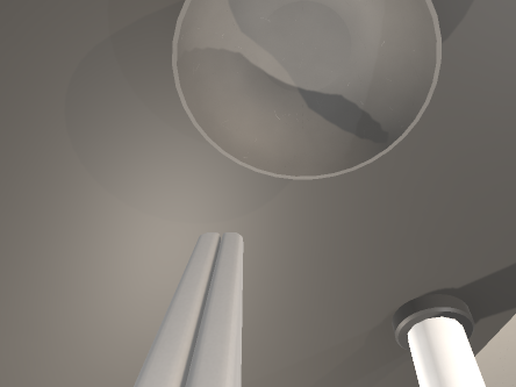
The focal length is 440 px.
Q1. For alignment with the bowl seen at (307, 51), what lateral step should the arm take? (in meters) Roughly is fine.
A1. 0.03 meters to the right, roughly.

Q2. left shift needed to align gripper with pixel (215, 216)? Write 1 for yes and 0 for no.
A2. 1

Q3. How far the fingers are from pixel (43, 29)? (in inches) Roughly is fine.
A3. I'd put it at 10 inches.

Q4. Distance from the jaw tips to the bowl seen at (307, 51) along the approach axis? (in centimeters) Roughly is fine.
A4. Looks like 21 centimeters.

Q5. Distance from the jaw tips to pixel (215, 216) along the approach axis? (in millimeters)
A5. Approx. 213 millimeters.

